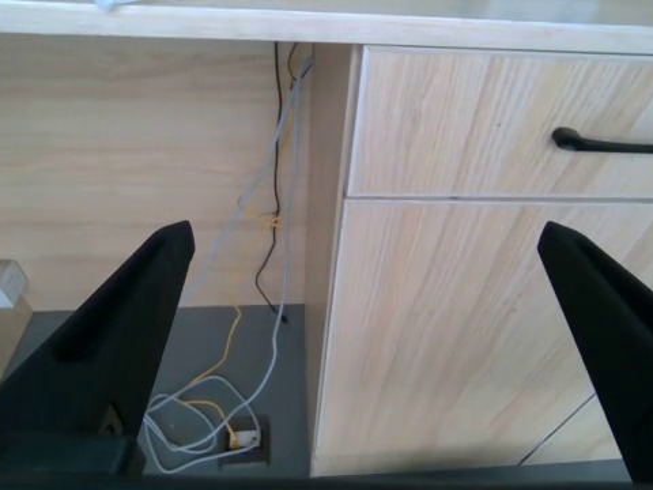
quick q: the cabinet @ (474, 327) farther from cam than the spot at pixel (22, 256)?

Nope.

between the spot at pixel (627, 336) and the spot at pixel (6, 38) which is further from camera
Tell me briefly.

I'd go with the spot at pixel (6, 38).

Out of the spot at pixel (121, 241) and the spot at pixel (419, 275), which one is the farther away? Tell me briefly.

The spot at pixel (121, 241), by depth.

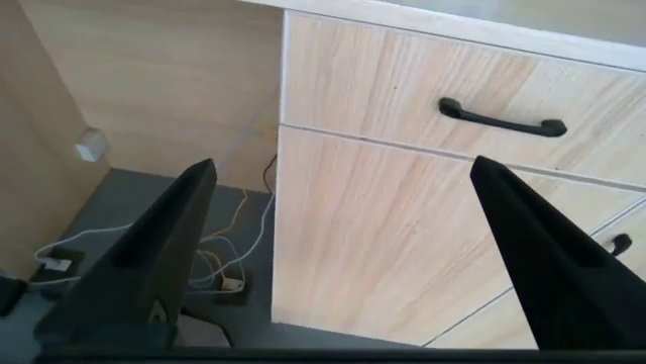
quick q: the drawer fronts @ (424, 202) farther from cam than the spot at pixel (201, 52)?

Nope.

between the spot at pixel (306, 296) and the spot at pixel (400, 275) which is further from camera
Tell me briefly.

I'd go with the spot at pixel (306, 296).

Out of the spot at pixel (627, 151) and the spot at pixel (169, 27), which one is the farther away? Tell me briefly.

The spot at pixel (169, 27), by depth.

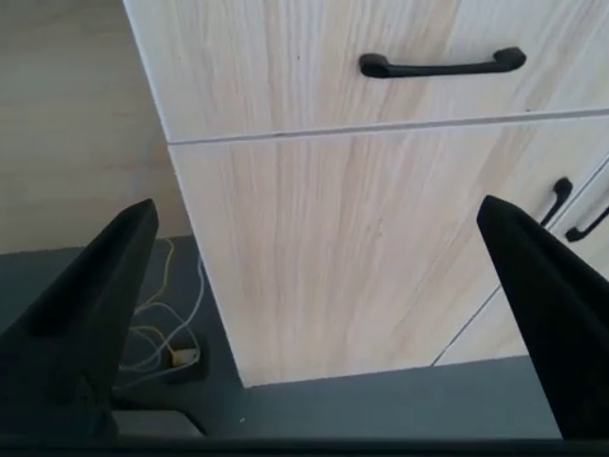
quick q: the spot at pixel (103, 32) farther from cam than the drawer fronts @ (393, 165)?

Yep.

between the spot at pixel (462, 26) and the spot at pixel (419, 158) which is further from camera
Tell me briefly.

I'd go with the spot at pixel (419, 158).

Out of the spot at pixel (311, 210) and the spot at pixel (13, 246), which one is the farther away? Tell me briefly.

The spot at pixel (13, 246), by depth.

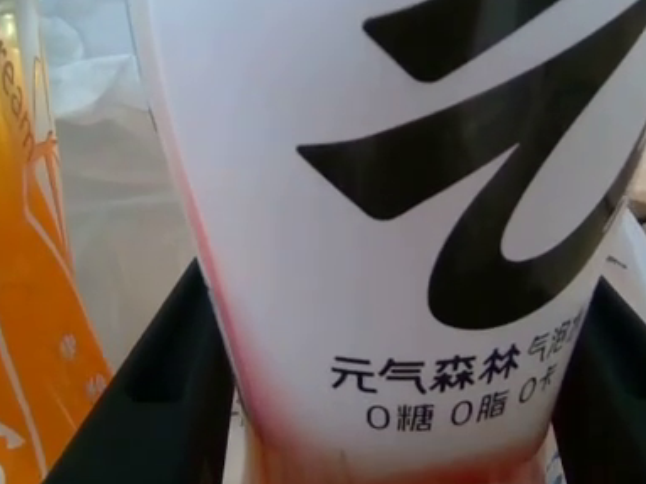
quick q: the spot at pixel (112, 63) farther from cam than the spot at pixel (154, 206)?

Nope.

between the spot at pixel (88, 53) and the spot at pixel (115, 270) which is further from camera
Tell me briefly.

I'd go with the spot at pixel (115, 270).

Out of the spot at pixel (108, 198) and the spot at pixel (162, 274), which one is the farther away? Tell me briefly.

The spot at pixel (162, 274), by depth.

